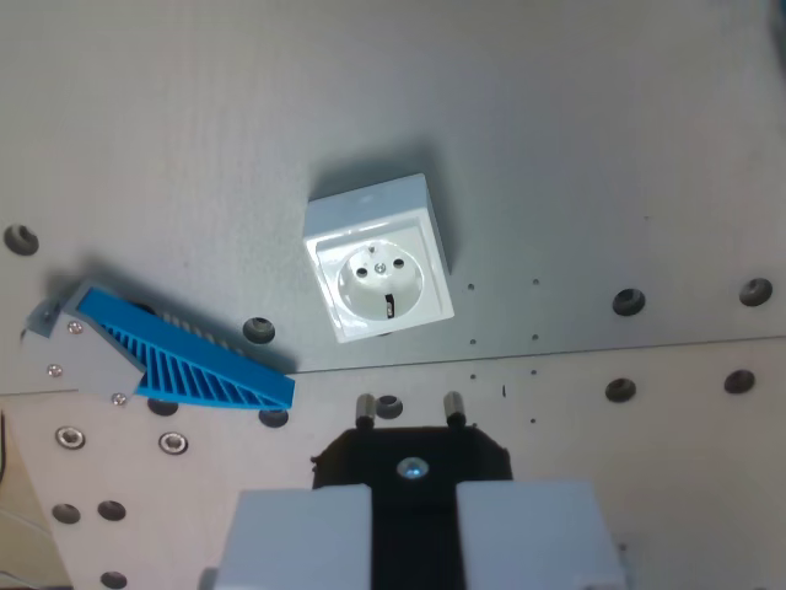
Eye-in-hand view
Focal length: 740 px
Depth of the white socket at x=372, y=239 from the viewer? 0.344 meters or so.
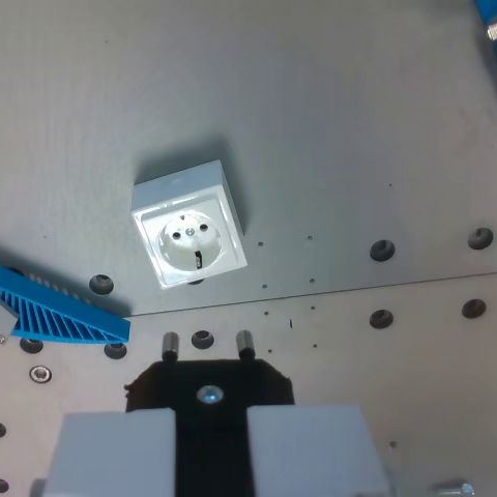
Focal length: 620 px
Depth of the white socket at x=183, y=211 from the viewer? 0.390 meters or so.
